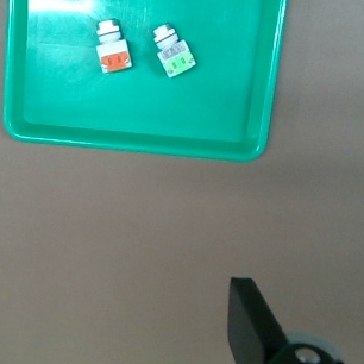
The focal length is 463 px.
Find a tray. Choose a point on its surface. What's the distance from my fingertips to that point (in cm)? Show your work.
Where the fingertips would meet: pixel (93, 304), depth ~ 16.4 cm
Tray: pixel (60, 91), depth ~ 60.4 cm
Forward = object depth - fingertip depth = 60.4 - 16.4 = 44.0 cm
Right of the fingertips ~ -7.2 cm
Down from the fingertips ~ -11.3 cm
Straight-line distance = sqrt(forward**2 + right**2 + down**2) = sqrt(44.0**2 + (-7.2)**2 + (-11.3)**2) = 46.0 cm
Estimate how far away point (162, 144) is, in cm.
59.6
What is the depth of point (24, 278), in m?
0.656
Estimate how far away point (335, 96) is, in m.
0.595
